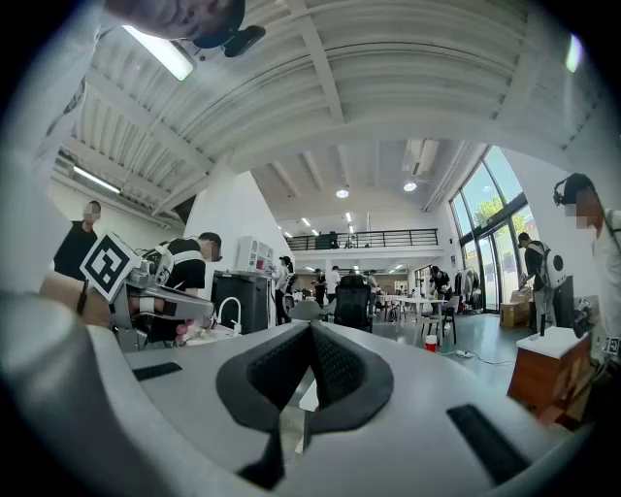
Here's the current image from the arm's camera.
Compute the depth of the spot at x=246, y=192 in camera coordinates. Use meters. The camera is 2.985 meters from the spot at x=246, y=192.
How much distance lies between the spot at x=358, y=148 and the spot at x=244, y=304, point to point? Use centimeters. approx 582.6 centimeters
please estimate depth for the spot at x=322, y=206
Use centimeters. That's 732.1 centimeters.
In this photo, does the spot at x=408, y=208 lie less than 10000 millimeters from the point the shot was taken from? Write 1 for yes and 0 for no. 1
